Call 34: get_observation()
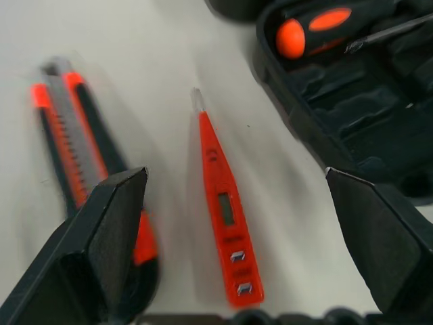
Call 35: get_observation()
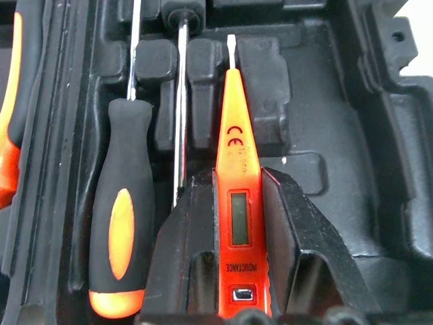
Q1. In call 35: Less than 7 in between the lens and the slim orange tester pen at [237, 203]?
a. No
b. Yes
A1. b

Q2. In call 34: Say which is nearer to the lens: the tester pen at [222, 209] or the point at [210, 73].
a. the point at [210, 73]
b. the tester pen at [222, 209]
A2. b

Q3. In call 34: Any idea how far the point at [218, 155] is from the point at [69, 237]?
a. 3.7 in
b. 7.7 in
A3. a

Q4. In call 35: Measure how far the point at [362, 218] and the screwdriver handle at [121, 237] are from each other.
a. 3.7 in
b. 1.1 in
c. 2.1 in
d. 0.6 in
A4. a

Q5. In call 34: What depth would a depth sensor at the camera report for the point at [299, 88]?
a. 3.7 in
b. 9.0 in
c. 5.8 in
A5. c

